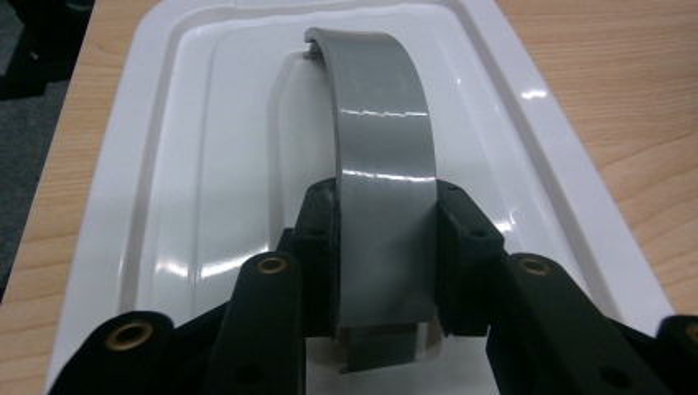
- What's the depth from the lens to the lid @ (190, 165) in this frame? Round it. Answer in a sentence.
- In camera coordinates, the lid @ (190, 165) has a depth of 14 cm.
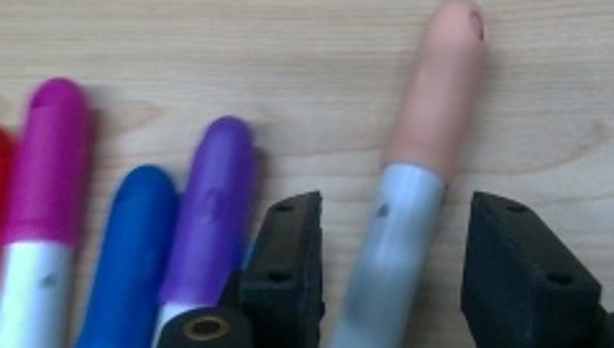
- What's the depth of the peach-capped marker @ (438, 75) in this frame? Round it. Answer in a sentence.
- In camera coordinates, the peach-capped marker @ (438, 75) has a depth of 13 cm.
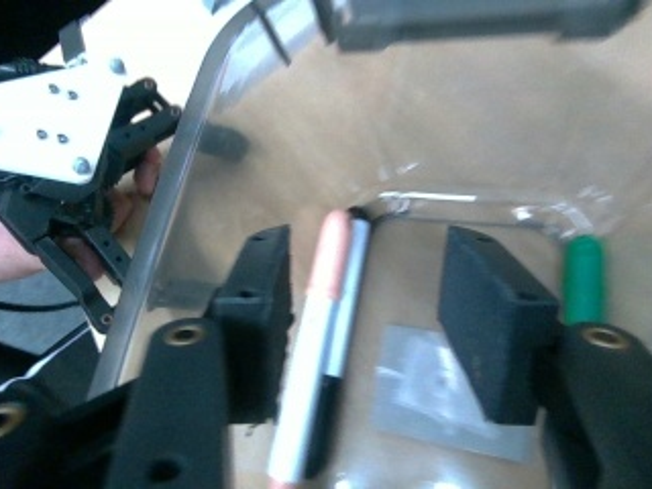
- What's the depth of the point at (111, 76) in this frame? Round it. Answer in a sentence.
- In camera coordinates, the point at (111, 76) has a depth of 19 cm.
